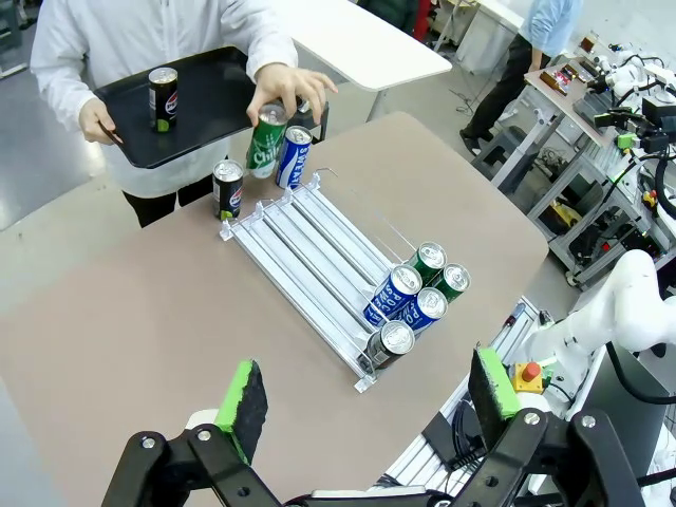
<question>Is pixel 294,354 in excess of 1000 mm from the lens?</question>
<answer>no</answer>
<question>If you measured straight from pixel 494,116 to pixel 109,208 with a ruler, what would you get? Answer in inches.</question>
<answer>Somewhere around 95.7 in.</answer>
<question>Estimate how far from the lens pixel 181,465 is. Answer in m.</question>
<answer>Around 0.086 m.</answer>
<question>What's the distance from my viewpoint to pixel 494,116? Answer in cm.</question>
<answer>About 238.2 cm.</answer>
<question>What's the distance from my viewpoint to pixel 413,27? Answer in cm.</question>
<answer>Its depth is about 295.5 cm.</answer>
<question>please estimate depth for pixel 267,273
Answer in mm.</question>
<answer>The camera is 670 mm from pixel 267,273.</answer>
